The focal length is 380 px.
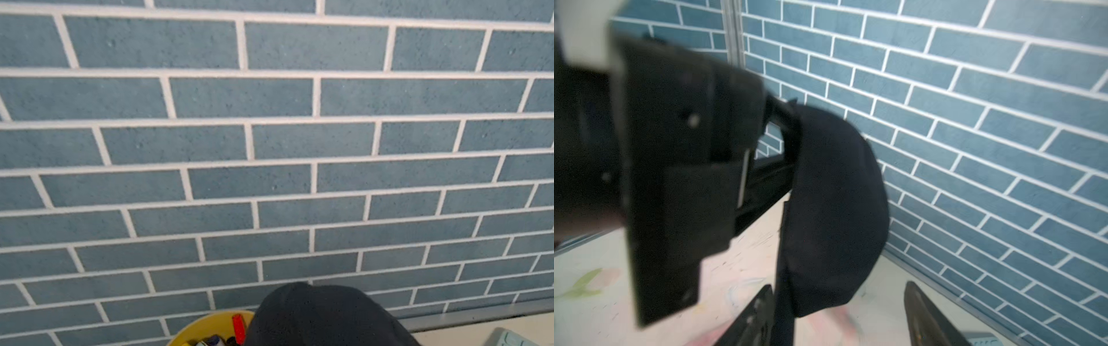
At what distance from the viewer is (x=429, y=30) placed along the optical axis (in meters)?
0.332

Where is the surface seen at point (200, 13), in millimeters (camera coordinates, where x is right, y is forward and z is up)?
(-54, 322, 110)

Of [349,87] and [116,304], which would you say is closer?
[349,87]

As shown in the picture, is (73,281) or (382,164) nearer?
(382,164)

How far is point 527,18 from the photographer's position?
1.083ft

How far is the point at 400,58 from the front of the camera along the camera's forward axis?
13.53 inches

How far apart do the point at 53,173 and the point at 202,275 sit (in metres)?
0.177

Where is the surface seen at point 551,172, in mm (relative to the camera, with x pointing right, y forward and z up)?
(343, 425, 3)

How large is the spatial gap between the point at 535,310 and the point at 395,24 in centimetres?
49.4

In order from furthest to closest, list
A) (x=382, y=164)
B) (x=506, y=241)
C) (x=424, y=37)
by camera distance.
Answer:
1. (x=506, y=241)
2. (x=382, y=164)
3. (x=424, y=37)

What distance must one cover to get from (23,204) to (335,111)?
29.9cm

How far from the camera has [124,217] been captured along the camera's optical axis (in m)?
0.420

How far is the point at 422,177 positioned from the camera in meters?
0.411

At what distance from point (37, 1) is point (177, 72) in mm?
94

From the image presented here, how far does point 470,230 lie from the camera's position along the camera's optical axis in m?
0.464

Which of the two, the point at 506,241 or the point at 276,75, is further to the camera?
the point at 506,241

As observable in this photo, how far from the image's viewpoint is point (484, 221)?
0.458 m

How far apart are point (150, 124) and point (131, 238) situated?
5.16 inches

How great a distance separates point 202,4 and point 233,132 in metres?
0.102

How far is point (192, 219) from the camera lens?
1.404 ft

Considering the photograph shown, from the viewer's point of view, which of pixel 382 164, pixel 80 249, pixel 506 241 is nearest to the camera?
pixel 382 164

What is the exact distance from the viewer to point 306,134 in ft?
1.240

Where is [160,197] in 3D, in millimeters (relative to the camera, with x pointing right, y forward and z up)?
(-110, 409, -26)
